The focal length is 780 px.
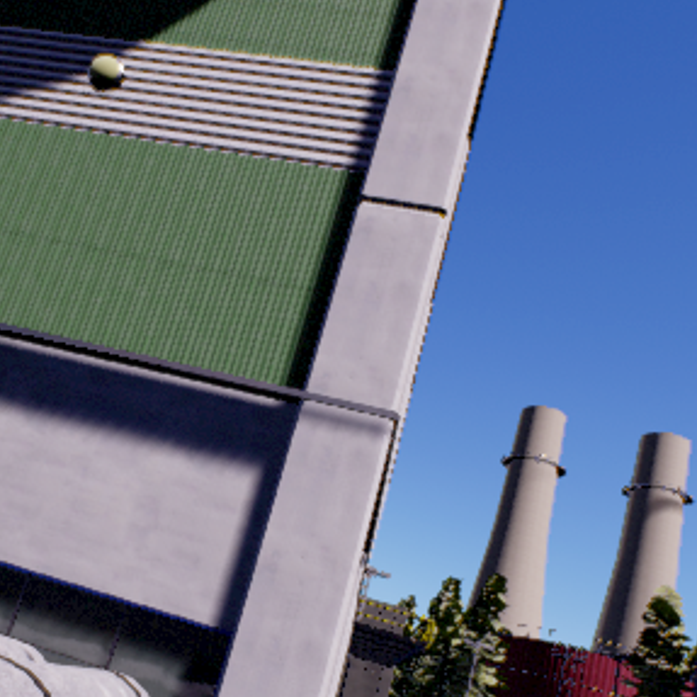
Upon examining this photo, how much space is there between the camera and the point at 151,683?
288 inches

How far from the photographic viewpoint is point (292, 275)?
29.9 feet

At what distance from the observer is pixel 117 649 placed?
24.4 ft

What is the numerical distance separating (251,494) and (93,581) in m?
1.90

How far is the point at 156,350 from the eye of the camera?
8700 mm

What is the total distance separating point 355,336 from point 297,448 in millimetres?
1393

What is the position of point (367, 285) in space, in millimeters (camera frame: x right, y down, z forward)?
(141, -650, 8825)

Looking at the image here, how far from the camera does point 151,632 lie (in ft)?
24.7

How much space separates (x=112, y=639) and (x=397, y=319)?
4528 millimetres

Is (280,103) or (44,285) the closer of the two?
(44,285)

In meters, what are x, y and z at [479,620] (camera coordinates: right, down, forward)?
(11.39, 24.80, 71.38)

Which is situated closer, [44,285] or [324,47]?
[44,285]

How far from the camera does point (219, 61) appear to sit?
1042 cm

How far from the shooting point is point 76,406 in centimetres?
841

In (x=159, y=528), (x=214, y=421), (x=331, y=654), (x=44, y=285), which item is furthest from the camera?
(x=44, y=285)

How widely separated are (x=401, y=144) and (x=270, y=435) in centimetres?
377

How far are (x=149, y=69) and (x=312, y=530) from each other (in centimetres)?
653

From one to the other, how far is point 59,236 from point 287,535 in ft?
15.5

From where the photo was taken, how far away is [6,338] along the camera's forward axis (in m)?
8.75

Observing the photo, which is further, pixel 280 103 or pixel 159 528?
pixel 280 103

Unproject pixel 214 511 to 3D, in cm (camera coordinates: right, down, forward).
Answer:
(-142, 173, 794)

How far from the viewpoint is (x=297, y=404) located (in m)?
8.44

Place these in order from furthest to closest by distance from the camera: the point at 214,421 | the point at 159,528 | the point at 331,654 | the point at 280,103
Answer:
the point at 280,103 > the point at 214,421 > the point at 159,528 > the point at 331,654
